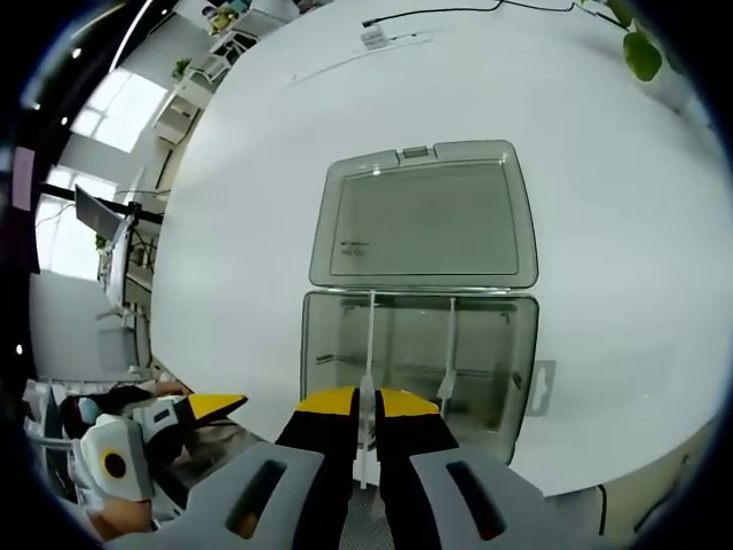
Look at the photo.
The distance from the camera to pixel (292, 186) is 271 mm.
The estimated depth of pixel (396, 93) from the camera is 229 mm.
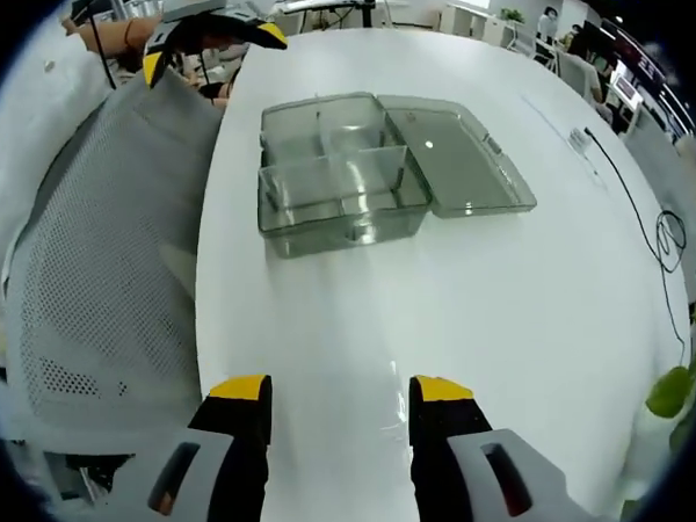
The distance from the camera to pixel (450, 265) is 186 mm.
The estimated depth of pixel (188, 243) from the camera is 209 mm.
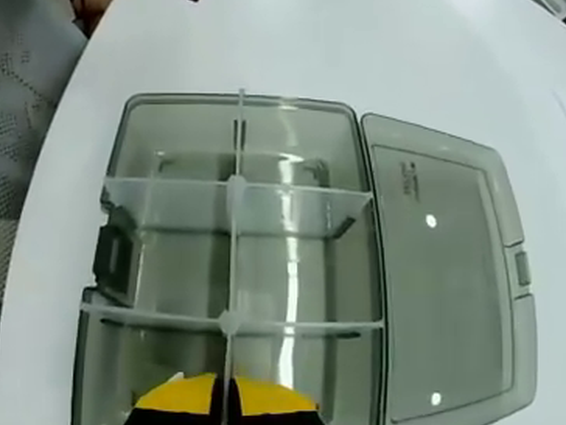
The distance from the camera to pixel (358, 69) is 250 mm.
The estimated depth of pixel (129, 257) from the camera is 150 mm.
